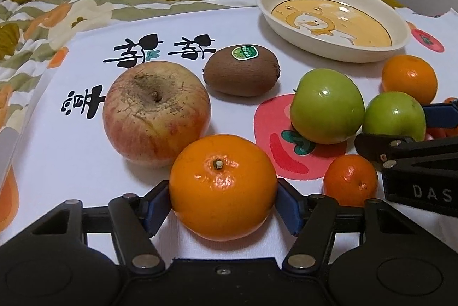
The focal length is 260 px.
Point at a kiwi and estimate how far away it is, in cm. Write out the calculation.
Pixel: (241, 70)
Edge pixels: (203, 71), (280, 71)
Apparent size = 280 - 203 = 77 px
Actual size ≈ 6.6 cm
Distance = focal length × actual size / apparent size = 260 × 6.6 / 77 = 22.3 cm
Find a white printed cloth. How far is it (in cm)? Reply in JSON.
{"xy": [93, 163], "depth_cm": 19.3}
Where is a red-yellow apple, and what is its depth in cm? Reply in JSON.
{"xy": [156, 112], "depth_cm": 14.8}
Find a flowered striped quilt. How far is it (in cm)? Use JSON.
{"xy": [51, 14], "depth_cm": 80.8}
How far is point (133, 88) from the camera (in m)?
0.154
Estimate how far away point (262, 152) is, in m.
0.140
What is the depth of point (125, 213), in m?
0.090
